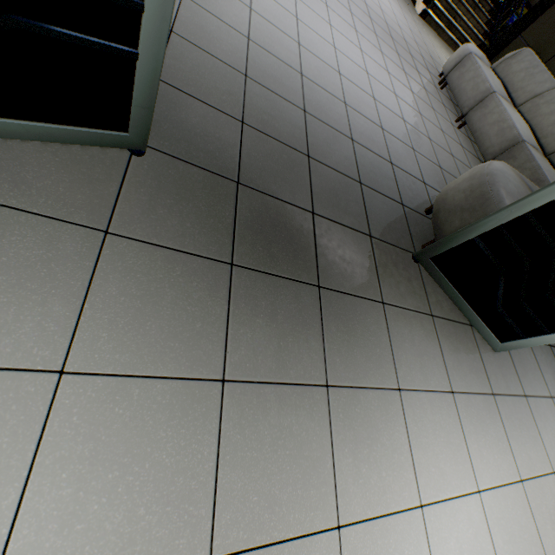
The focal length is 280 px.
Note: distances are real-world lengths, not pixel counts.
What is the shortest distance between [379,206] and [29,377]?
221 centimetres

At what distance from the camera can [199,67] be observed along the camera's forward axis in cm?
171

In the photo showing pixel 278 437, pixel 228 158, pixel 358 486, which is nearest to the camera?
pixel 278 437

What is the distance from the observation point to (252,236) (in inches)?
55.0

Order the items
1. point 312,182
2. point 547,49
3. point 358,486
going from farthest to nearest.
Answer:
1. point 547,49
2. point 312,182
3. point 358,486

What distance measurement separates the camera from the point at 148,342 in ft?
3.17

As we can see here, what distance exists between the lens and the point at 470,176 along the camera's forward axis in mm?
2113

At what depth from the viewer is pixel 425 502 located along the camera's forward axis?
130cm

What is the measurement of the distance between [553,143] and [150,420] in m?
5.62

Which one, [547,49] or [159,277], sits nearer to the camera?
[159,277]

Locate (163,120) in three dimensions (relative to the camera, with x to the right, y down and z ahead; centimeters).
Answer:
(-57, -79, 139)

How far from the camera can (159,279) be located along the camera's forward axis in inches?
42.2

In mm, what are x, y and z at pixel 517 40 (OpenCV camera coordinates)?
(4158, -4113, 4812)

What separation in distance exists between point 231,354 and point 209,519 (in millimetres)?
508

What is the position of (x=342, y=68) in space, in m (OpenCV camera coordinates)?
(0.69, -2.20, 2.93)

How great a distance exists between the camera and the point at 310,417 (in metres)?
1.17

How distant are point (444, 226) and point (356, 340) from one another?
1244 millimetres

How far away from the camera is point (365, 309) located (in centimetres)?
162

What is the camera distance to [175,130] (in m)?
1.41

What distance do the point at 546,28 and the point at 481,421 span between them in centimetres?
637

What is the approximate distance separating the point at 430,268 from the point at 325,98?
171cm

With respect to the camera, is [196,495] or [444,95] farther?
[444,95]

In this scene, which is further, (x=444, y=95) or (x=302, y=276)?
(x=444, y=95)
